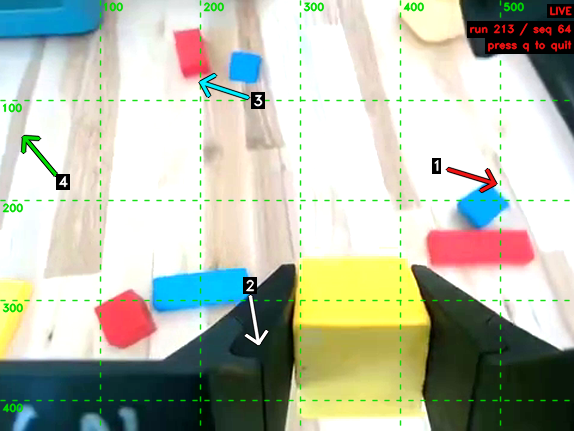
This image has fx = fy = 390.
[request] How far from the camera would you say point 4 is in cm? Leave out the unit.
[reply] 40.2
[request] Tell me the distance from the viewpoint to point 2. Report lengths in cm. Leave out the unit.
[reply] 6.4
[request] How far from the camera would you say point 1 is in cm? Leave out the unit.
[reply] 38.0
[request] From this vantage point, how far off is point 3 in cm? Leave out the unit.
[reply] 44.1
